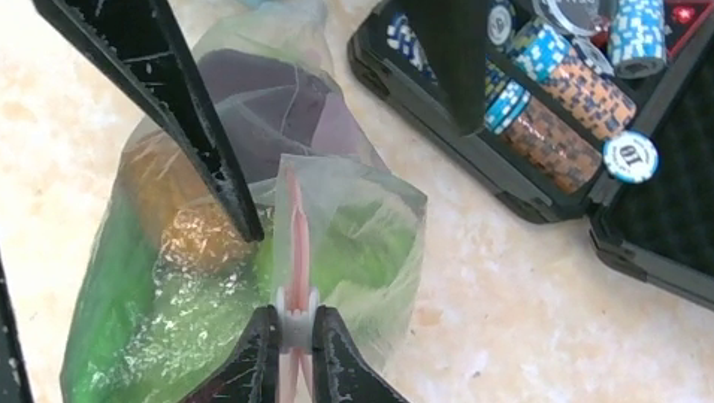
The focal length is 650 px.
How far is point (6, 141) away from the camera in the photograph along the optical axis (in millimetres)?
417

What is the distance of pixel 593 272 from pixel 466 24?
17.30 inches

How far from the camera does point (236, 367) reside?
0.10 meters

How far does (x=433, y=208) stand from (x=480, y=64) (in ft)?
1.17

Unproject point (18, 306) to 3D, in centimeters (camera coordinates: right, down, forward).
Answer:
(-21.9, 6.8, 40.2)

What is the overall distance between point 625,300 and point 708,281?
111mm

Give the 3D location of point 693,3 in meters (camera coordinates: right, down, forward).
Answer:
(0.261, -0.154, 0.523)

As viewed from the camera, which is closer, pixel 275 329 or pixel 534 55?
pixel 275 329

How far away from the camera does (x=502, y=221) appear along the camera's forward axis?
0.51 m

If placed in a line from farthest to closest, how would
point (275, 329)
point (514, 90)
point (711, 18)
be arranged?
point (711, 18) > point (514, 90) > point (275, 329)

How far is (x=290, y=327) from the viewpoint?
0.428 feet

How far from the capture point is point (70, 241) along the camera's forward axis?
16.46 inches

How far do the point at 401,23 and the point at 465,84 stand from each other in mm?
324

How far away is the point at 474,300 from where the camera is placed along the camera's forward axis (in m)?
0.50

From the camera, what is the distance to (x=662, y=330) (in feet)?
1.78

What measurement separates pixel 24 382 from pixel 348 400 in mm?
381

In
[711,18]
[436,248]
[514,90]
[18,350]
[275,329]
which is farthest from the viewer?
[711,18]

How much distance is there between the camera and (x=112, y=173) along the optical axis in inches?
17.02

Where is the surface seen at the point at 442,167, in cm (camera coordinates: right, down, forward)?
(6.5, -2.5, 50.6)

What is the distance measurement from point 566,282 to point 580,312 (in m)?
0.03

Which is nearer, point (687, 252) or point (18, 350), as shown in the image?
point (18, 350)

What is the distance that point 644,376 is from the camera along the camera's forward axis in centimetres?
53.1

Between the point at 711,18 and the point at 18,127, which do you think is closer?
the point at 18,127
